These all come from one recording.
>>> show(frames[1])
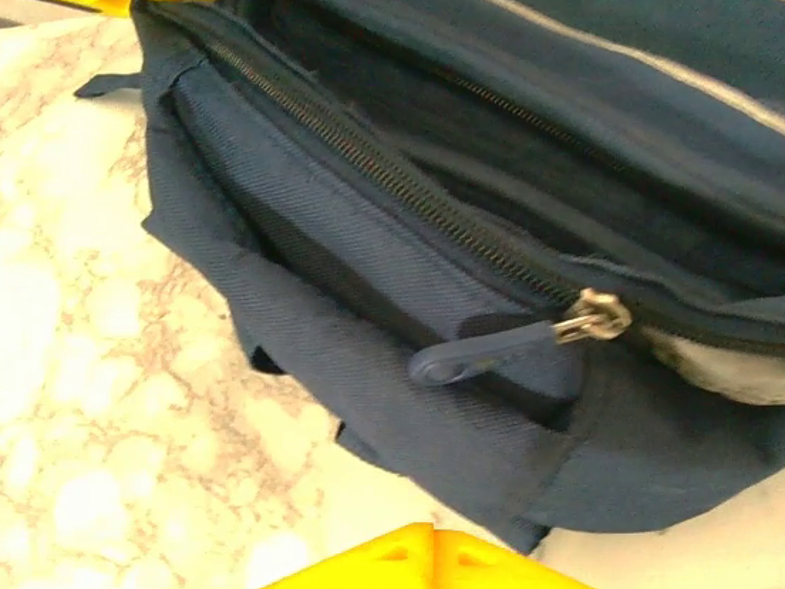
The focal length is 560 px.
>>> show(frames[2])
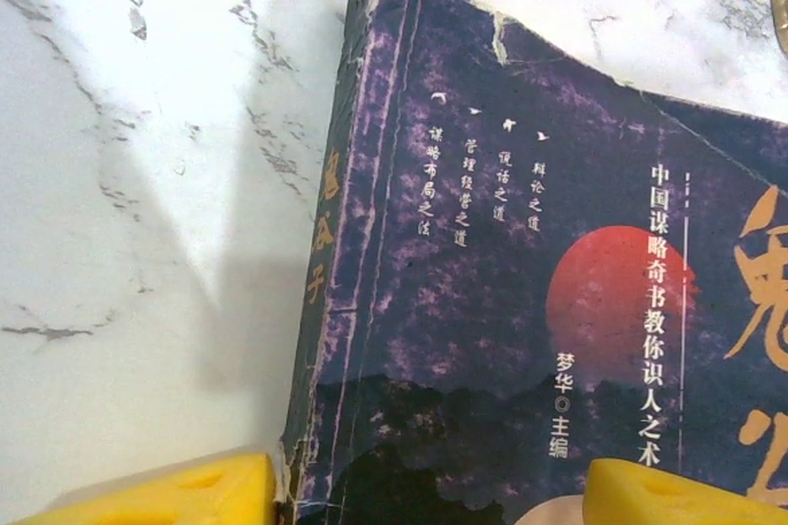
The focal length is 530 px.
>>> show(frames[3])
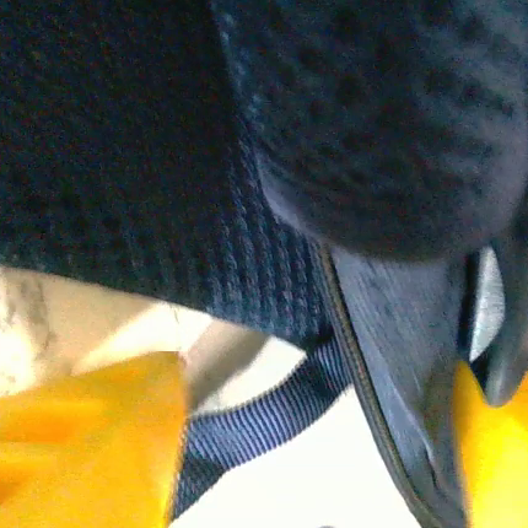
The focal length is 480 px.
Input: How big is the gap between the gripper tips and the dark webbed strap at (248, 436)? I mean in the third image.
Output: The gap is 3.0 cm.
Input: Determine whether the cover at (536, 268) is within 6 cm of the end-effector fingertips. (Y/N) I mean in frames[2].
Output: Y
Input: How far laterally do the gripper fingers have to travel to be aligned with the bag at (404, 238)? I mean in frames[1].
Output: 0.7 cm to the left, more or less.
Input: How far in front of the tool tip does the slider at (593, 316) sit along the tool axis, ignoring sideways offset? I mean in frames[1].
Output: Around 3.5 cm forward.
